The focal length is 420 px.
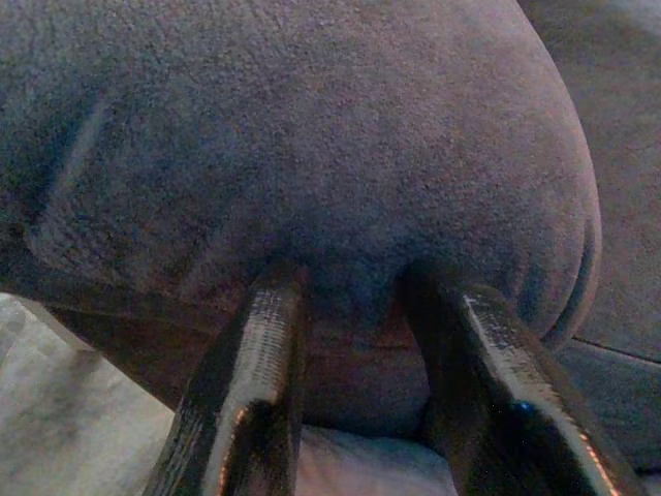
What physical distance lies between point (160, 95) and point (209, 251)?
3.7 cm

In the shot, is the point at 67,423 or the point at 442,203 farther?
the point at 67,423

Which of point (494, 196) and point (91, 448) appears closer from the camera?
point (494, 196)

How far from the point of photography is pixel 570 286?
12.8 cm

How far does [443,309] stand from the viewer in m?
0.078

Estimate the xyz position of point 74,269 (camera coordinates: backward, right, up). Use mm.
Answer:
(-109, -69, -6)

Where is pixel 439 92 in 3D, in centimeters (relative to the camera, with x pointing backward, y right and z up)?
(-10.5, 2.6, 3.9)

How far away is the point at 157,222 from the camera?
0.099 meters

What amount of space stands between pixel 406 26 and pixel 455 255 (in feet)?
0.200

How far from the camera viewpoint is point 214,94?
0.091m

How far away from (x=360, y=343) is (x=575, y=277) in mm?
70

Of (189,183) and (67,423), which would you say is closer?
(189,183)

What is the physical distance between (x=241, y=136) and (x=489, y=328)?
0.064m

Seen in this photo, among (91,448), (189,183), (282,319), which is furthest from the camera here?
(91,448)

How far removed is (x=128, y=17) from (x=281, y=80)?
0.113ft

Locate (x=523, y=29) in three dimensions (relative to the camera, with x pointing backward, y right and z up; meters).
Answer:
(-0.145, 0.066, 0.077)

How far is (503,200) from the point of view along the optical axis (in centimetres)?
10.8

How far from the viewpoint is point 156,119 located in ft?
0.296

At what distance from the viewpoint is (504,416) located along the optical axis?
0.057m

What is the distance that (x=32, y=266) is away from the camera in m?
0.125

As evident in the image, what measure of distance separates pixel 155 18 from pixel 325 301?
0.250 feet

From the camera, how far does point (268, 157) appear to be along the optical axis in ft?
0.310

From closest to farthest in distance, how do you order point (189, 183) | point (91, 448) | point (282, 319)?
point (282, 319)
point (189, 183)
point (91, 448)
